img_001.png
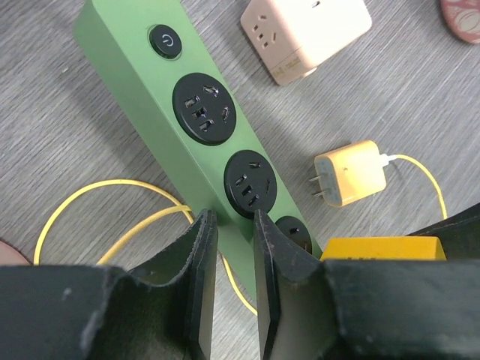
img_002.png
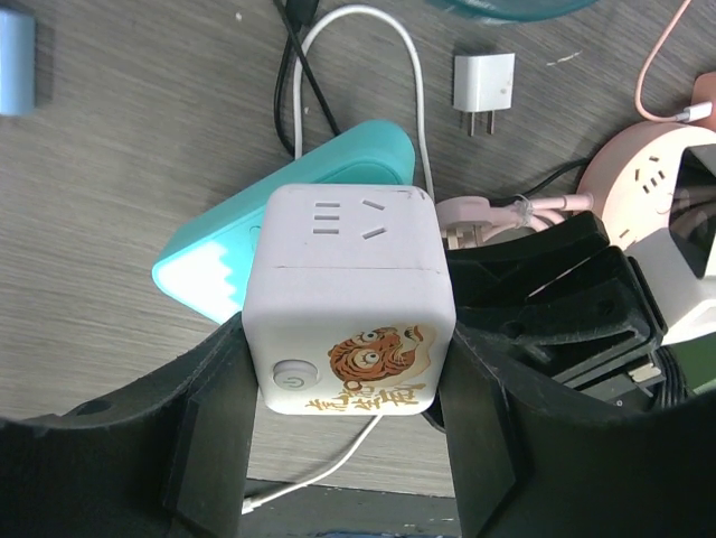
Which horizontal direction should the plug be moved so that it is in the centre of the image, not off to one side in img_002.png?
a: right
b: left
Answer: b
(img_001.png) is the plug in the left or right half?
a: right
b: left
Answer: a
